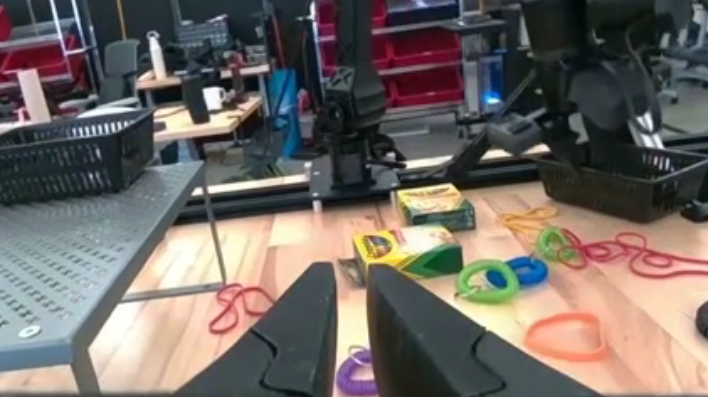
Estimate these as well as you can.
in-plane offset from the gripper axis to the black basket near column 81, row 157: 194 mm to the left; 67 mm down
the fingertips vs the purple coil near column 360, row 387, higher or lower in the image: higher
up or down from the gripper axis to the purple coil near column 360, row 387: down
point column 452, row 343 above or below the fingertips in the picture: below
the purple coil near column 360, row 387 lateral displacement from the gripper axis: 30 mm to the right
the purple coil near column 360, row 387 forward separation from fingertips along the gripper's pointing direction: 223 mm
